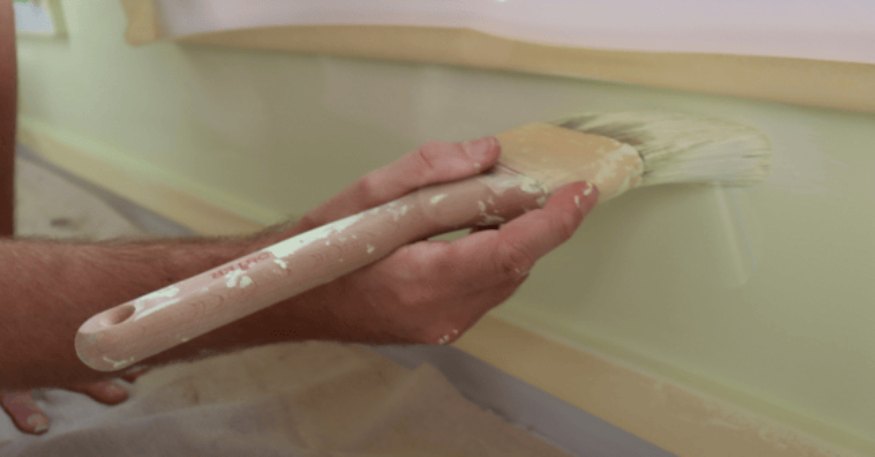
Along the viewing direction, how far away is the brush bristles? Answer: 0.241 m
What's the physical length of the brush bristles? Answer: 0.080 m
